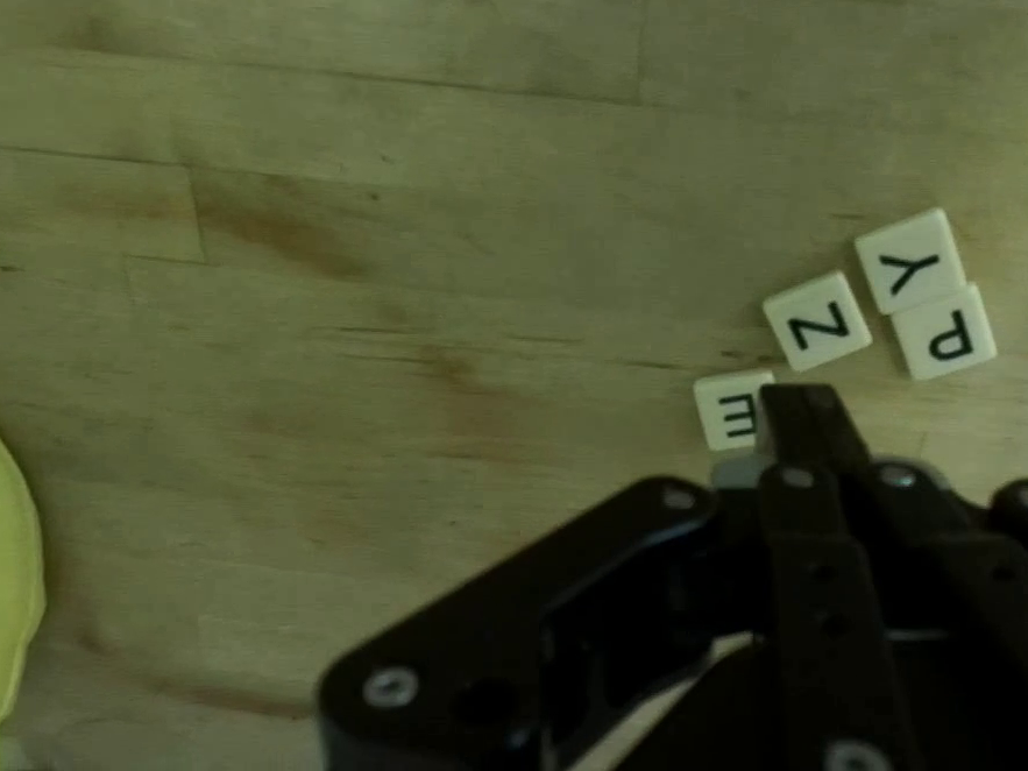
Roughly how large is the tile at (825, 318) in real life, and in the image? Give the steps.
Real span ≈ 1.8 cm
Opposite edges: (778, 337), (857, 306)
Span in pixels = √((857 - 778)² + (337 - 306)²) = 85 px
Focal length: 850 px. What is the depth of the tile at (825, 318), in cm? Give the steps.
Distance from the camera = focal length · real span / span in pixels = 850 · 1.8 / 85 = 18.0 cm
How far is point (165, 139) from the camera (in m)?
0.19
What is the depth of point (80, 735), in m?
0.29
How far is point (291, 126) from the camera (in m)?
0.18
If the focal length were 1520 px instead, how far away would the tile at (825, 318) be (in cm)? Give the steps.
Distance from the camera = focal length · real span / span in pixels = 1520 · 1.8 / 85 = 32.2 cm
